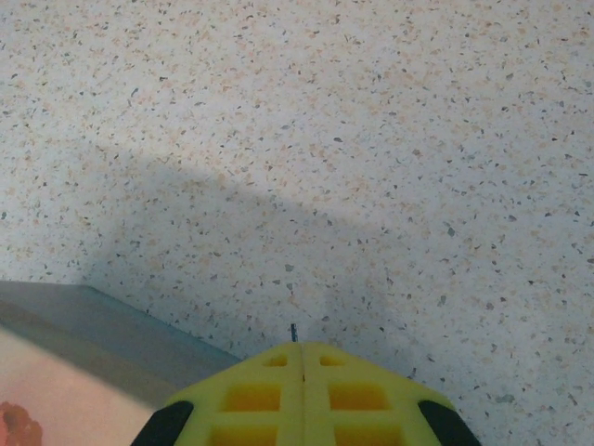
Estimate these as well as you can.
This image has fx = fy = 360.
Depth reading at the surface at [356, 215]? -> roughly 0.177 m
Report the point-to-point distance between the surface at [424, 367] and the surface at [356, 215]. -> roughly 0.075 m
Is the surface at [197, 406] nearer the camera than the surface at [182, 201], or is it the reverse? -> the surface at [197, 406]
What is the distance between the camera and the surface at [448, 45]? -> roughly 0.189 m
